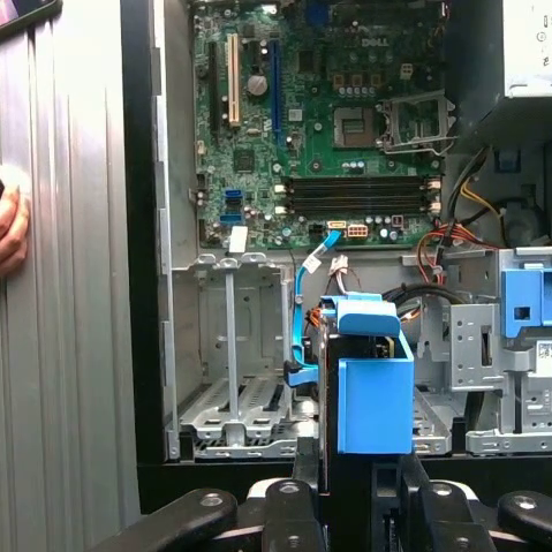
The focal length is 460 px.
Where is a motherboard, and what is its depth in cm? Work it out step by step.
Location: (324, 120)
Opposite edges: (196, 125), (452, 122)
Size in pixels = sqrt((452 - 196)^2 + (125 - 122)^2) = 256 px
Real size ≈ 24.8 cm
Depth = focal length * real size / size in pixels = 460 * 24.8 / 256 = 44.6 cm
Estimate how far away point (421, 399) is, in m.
0.42
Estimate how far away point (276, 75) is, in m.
0.44
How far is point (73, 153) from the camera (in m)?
0.47
